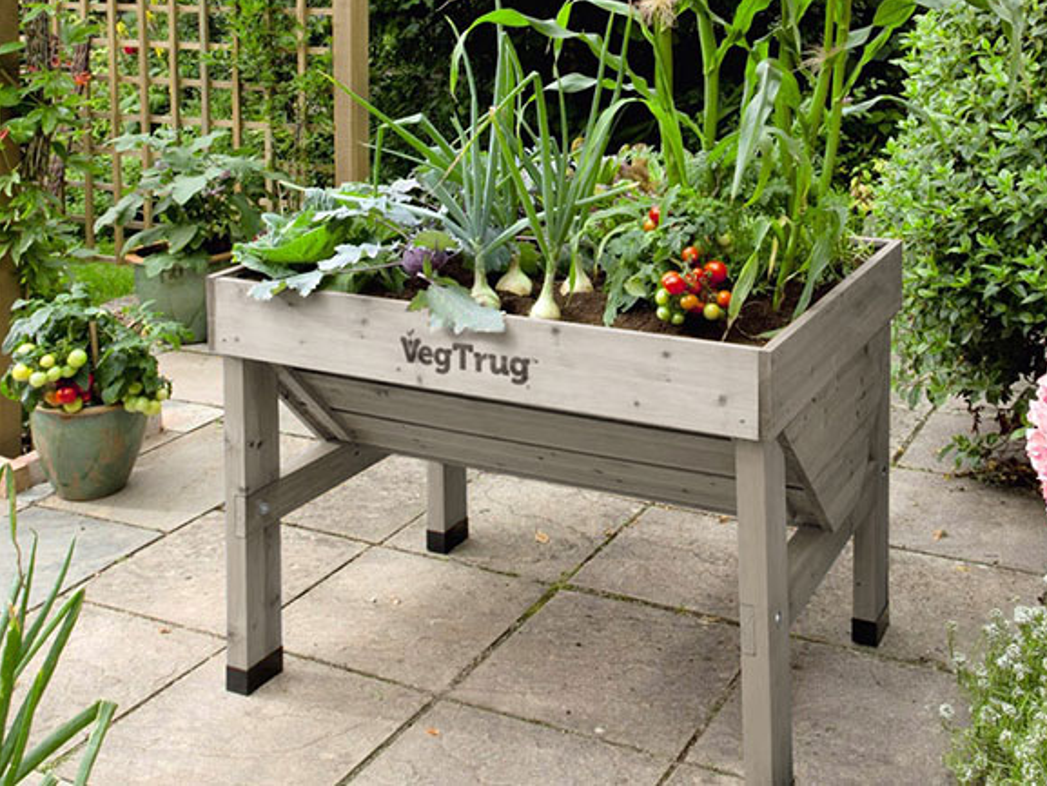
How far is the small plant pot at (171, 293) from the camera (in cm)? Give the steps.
Opposite edges: (126, 259), (229, 259)
Real size ~ 34.4 cm
Size in pixels = 229 - 126 = 103 px
Focal length ~ 1330 px
Depth = focal length * real size / size in pixels = 1330 * 34.4 / 103 = 444.2 cm
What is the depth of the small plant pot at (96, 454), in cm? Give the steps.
Opposite edges: (29, 419), (148, 419)
Real size ~ 28.5 cm
Size in pixels = 148 - 29 = 119 px
Depth = focal length * real size / size in pixels = 1330 * 28.5 / 119 = 318.5 cm
